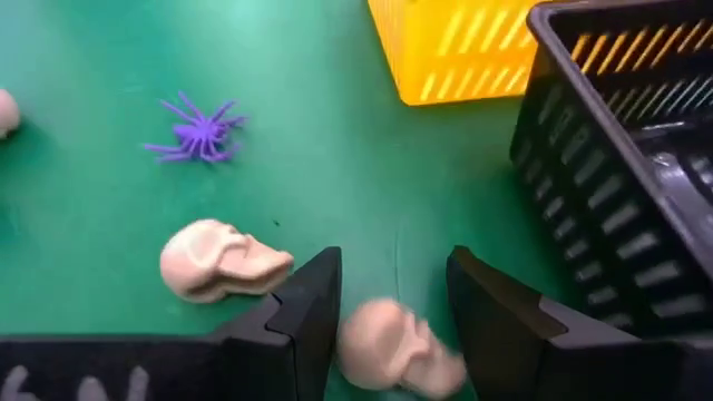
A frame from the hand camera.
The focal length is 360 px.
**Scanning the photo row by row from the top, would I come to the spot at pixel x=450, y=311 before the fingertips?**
No

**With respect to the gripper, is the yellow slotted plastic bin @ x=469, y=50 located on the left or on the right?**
Right

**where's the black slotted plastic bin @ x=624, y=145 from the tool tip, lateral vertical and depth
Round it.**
Right: 5 centimeters; up: 4 centimeters; back: 2 centimeters

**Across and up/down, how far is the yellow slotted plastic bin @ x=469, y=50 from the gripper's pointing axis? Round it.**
Right: 3 centimeters; up: 6 centimeters

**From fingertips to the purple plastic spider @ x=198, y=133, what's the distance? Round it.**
8 centimeters

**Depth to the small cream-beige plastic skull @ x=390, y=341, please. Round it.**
9 centimeters

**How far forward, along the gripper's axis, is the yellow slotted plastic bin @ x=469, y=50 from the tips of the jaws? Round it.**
4 centimeters

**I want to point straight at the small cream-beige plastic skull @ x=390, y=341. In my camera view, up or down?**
Down

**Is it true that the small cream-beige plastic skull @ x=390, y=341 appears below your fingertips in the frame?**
Yes

